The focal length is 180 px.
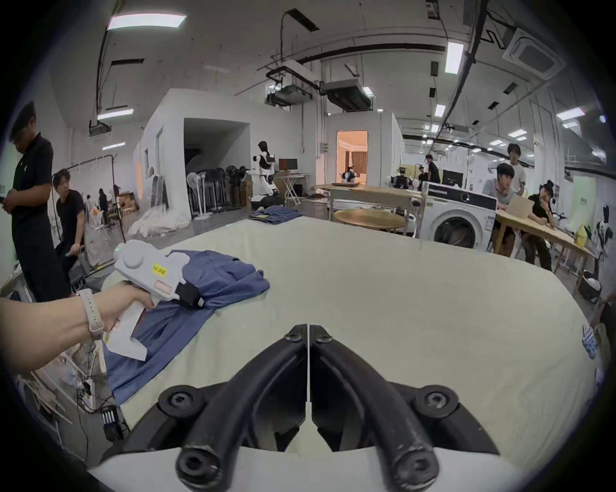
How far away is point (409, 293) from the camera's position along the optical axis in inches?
16.97

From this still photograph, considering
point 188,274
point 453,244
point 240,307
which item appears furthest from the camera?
point 453,244

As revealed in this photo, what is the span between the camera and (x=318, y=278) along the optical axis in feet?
1.674

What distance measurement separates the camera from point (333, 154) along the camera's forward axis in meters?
5.915

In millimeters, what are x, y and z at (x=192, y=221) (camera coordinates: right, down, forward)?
(-2646, -579, 3621)

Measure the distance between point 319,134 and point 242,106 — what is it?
2708 mm

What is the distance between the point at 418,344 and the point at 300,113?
6.883m

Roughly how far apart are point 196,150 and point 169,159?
2.647m

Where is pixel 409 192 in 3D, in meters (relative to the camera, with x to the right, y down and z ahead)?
(0.841, -0.443, 1.322)

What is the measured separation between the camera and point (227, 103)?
10.990 ft

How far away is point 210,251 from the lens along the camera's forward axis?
61.3 cm

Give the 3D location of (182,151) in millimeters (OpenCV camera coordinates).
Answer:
(-2709, -2061, 2977)

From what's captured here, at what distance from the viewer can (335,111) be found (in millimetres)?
5407

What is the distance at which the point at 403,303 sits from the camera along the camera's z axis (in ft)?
1.305

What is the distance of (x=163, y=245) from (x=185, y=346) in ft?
9.696

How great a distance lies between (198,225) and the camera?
3310mm

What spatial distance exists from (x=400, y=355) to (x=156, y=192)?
455.9cm

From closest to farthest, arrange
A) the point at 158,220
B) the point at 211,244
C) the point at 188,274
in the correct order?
the point at 188,274 < the point at 211,244 < the point at 158,220

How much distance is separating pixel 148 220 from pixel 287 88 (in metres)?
4.943

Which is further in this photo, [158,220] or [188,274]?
[158,220]

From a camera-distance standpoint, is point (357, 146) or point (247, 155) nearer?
point (247, 155)

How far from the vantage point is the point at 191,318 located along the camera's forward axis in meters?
0.332
